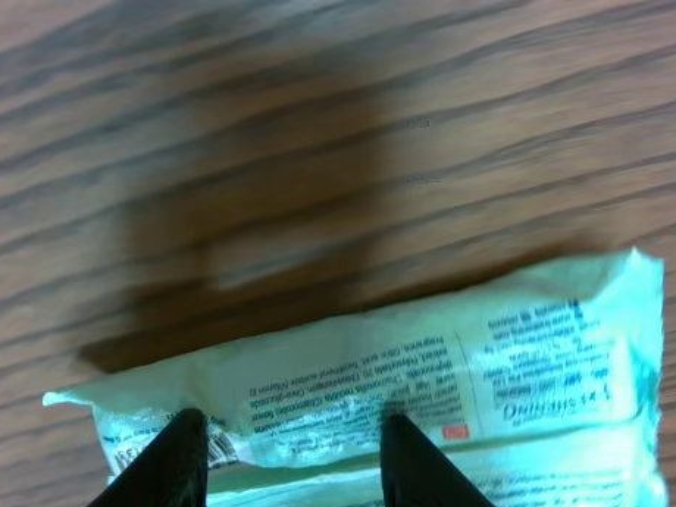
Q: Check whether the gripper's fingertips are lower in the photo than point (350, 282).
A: Yes.
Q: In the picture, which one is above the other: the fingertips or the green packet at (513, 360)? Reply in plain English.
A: The green packet at (513, 360) appears above the fingertips in the picture.
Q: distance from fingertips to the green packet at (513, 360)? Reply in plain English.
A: Measured at the fingertips, my distance to the green packet at (513, 360) is 0.044 meters.
